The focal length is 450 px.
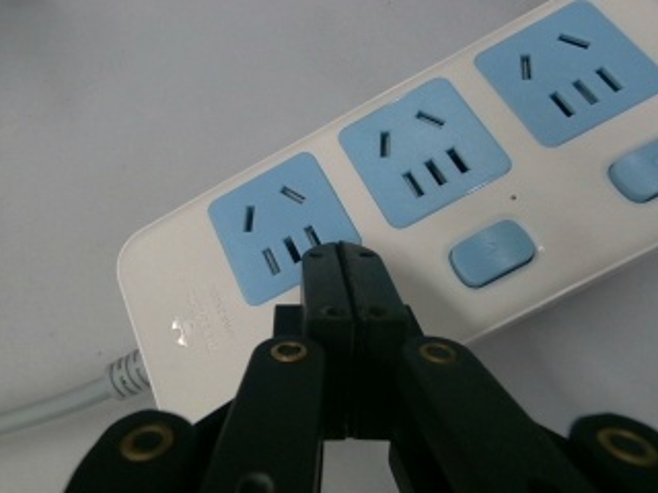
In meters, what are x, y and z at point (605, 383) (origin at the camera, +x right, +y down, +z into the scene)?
(0.072, 0.036, 0.123)

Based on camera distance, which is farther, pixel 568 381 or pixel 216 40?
pixel 216 40

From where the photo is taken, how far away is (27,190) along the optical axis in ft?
0.589

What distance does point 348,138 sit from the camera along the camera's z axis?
0.410ft

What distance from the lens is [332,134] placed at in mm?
127

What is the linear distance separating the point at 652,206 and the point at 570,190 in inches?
0.67

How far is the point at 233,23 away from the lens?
186 millimetres

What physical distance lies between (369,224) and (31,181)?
15.3 cm

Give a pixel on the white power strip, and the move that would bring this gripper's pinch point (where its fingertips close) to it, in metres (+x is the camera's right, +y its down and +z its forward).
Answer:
(430,194), offset (0.026, -0.020, 0.004)

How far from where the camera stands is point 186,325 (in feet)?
0.384

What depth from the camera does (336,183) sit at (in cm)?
12.2

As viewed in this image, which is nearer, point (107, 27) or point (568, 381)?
point (568, 381)

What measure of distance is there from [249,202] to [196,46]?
0.101 m

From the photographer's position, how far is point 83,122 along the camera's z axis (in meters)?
0.185

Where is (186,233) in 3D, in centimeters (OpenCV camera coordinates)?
(-4.1, -0.4, 12.5)

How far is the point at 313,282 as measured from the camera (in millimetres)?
83

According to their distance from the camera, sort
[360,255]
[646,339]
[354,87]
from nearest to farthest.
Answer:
[360,255] → [646,339] → [354,87]

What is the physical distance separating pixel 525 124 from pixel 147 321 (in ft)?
0.369
